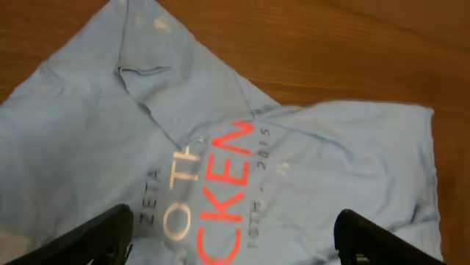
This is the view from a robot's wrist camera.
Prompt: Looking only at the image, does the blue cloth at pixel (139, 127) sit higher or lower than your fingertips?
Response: higher

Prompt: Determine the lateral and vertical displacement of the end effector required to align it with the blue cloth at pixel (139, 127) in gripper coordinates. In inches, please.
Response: left: 4.1; down: 1.5

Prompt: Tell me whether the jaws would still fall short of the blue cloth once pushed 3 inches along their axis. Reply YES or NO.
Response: YES

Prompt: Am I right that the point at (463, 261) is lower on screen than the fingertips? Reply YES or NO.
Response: YES

